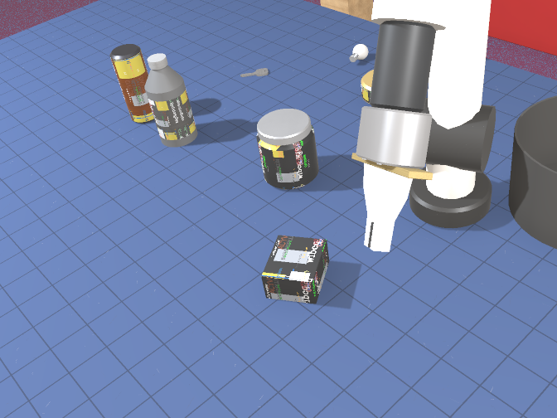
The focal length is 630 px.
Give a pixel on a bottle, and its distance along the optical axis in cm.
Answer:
[169, 103], 102.6 cm

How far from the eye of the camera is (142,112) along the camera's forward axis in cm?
113.6

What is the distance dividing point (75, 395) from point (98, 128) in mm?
580

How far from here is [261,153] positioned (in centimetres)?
92.4

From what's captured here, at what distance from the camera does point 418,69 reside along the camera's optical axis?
0.524 m

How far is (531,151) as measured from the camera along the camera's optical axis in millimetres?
874

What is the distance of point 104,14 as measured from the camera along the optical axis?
158.4cm

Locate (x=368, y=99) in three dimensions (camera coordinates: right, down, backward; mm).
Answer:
(156, -190, -1090)

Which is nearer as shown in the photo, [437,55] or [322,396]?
[322,396]

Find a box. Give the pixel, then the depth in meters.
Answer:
[296,269], 0.763 meters

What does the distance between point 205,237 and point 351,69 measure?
19.72 inches

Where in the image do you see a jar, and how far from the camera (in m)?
[288,148], 0.895 m

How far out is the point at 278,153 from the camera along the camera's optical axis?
35.40 inches

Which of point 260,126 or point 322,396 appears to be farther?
point 260,126

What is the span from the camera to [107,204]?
0.984 meters

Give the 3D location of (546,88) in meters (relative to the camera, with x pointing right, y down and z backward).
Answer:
(0.458, -0.206, -1.060)

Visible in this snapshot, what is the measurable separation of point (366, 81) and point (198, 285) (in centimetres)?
49.1

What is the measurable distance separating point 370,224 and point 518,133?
35.8 cm

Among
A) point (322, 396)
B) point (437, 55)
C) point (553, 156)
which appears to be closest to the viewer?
point (322, 396)

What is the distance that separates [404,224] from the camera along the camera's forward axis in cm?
85.5
